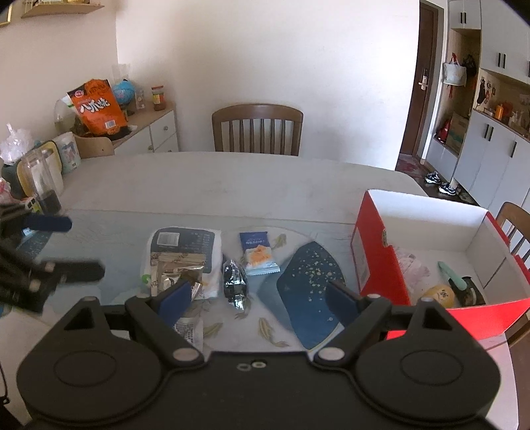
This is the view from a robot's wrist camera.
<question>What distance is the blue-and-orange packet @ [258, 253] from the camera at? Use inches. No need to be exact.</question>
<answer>14 in.</answer>
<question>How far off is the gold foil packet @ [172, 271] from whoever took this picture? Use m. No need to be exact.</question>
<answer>0.28 m.</answer>
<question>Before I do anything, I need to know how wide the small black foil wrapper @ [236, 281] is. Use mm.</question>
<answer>31 mm.</answer>
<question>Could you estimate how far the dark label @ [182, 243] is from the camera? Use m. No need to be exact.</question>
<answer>0.33 m.</answer>
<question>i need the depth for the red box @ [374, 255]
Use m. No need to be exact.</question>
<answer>0.29 m.</answer>
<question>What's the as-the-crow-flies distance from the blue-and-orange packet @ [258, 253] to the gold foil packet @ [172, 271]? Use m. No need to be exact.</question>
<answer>0.13 m.</answer>
